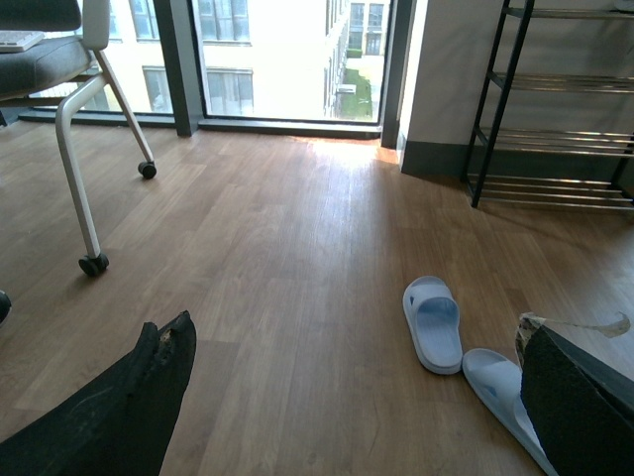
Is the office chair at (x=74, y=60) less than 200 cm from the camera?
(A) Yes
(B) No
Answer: (A) Yes
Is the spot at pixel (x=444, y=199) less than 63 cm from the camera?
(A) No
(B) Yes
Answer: (A) No
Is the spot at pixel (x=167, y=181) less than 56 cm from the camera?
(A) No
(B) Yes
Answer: (A) No
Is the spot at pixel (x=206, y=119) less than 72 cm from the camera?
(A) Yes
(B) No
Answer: (B) No
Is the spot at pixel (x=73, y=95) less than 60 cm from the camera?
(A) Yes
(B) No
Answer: (B) No
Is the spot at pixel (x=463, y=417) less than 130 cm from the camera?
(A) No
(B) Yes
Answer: (B) Yes
